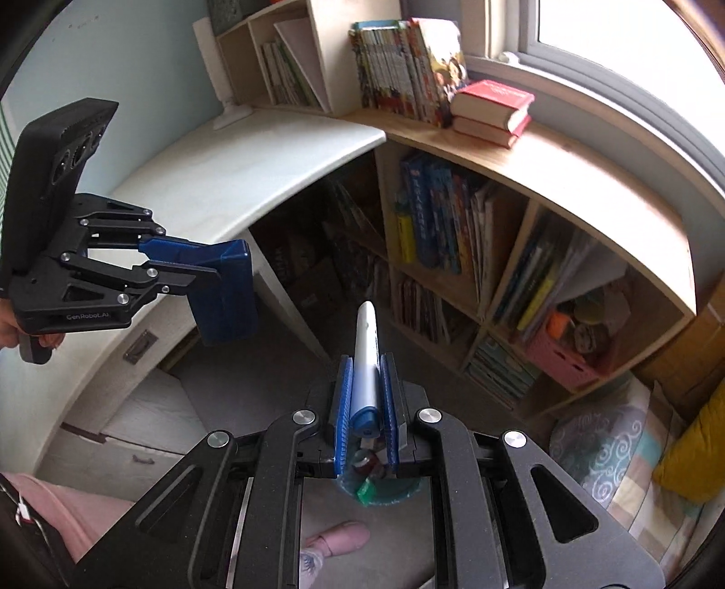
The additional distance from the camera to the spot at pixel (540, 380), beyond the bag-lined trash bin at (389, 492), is 23.0 cm.
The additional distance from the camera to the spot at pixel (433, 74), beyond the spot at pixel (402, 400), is 24.0 cm.
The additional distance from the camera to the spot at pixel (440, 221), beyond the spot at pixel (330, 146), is 20.3 cm.
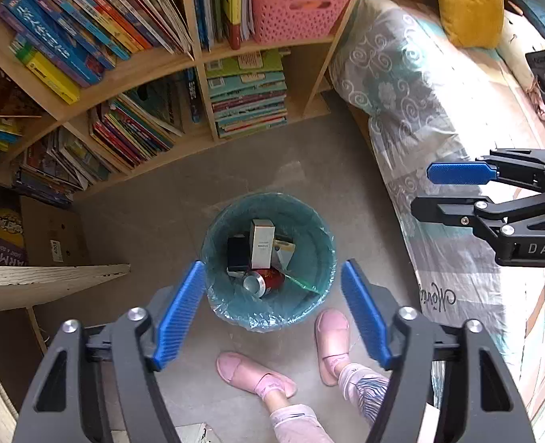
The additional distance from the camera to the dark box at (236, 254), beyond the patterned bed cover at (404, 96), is 15.8 cm.
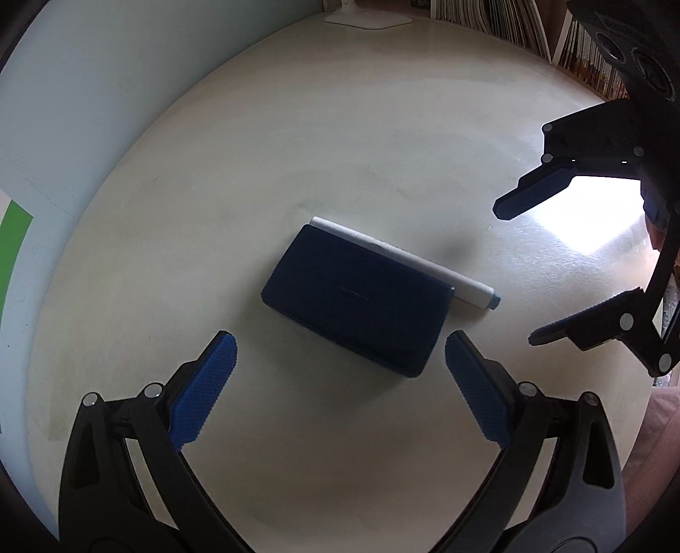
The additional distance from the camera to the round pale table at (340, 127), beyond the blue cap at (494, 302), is 7.1 cm.
